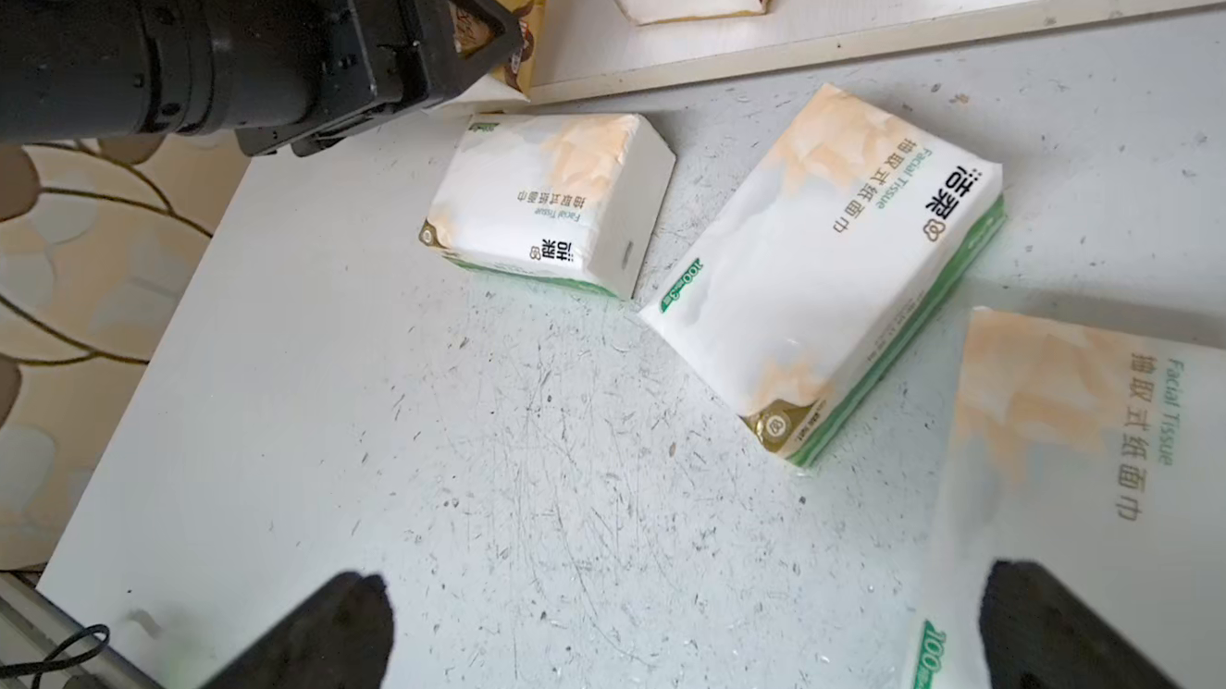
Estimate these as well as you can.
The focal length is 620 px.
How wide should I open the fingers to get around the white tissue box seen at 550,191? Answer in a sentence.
The true width of the white tissue box seen at 550,191 is 8.9 centimetres.
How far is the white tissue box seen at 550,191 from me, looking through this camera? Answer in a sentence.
In this image, the depth of the white tissue box seen at 550,191 is roughly 34.1 centimetres.
